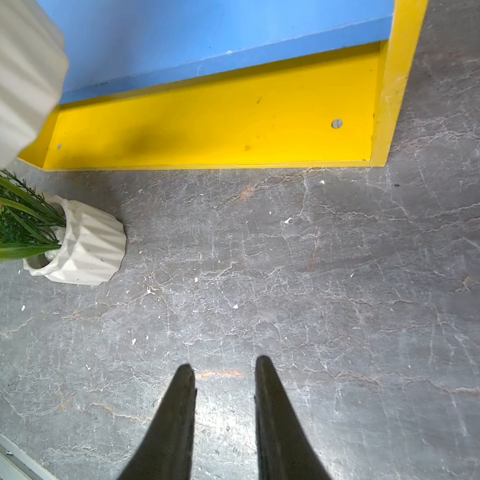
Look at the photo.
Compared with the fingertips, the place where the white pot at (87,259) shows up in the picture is higher.
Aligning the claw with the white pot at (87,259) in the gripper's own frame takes 149 mm left and 72 mm down.
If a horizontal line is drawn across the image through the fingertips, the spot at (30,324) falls above it.
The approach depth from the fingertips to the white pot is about 195 mm.
